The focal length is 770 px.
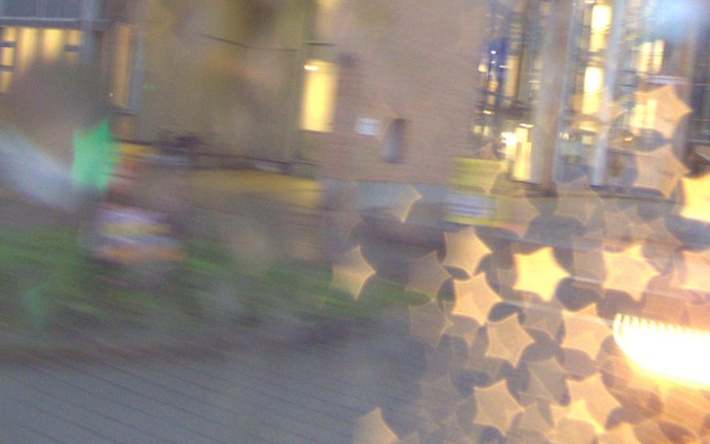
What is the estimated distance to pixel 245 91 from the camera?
21.7 metres

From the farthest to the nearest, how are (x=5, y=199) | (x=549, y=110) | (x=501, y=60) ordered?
(x=549, y=110) > (x=5, y=199) > (x=501, y=60)

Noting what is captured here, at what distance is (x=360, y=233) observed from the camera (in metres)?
11.6

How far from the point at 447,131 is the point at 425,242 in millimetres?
6817

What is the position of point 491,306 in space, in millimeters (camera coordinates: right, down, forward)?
(1261, 745, 7142)

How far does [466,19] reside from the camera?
57.6ft

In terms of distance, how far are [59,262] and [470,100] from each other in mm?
13050

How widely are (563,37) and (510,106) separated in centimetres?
611

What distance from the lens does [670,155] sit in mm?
41753

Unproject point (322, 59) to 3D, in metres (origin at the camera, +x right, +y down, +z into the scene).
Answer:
(-0.90, -4.40, 21.59)

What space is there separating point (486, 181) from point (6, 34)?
609 inches

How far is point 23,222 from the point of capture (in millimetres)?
9574

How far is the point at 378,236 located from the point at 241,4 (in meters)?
12.0

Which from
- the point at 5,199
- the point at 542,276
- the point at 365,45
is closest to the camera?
the point at 542,276

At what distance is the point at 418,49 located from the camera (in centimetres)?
1592

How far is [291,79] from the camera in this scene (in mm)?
21127

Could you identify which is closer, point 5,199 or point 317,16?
point 5,199

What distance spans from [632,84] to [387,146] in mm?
29042

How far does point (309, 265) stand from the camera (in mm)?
8273

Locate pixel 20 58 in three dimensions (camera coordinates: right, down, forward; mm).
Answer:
(-8692, -4111, 20148)

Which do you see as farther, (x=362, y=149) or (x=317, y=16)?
(x=317, y=16)

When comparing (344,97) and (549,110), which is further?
(549,110)

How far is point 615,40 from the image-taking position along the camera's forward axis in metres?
33.2
